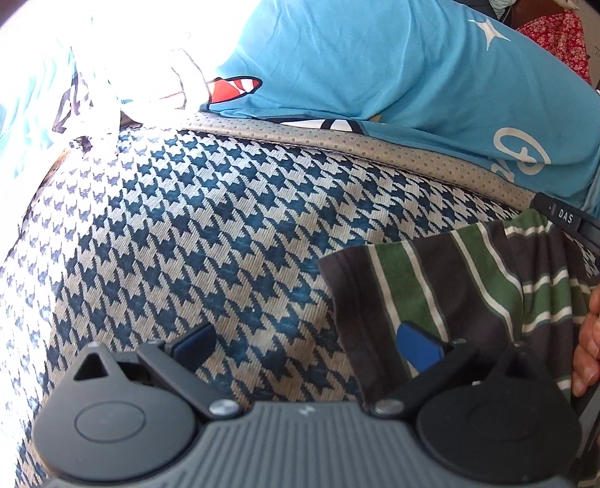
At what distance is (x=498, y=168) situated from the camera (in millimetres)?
231

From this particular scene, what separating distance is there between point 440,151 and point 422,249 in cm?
12.0

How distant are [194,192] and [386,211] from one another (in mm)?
149

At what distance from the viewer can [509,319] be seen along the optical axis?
153 millimetres

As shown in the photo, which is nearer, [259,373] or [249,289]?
[259,373]

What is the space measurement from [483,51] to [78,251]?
397mm

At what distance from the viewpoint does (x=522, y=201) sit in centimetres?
22.6

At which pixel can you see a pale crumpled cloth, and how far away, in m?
(113,87), 0.264 m

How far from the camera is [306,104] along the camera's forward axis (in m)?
0.25

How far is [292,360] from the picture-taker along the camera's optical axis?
5.68 inches

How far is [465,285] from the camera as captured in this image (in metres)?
0.16

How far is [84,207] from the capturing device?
0.608 feet

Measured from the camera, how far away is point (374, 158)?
23.5cm

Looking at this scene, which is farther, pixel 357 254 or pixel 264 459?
pixel 357 254

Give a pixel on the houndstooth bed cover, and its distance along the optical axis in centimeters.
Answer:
[209,240], 18.2 centimeters

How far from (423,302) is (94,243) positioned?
0.24 metres

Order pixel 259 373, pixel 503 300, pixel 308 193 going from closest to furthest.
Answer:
pixel 259 373 → pixel 503 300 → pixel 308 193

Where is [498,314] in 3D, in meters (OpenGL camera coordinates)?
(0.130, -0.037, -0.154)

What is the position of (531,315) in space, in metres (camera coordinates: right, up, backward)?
(0.167, -0.042, -0.154)
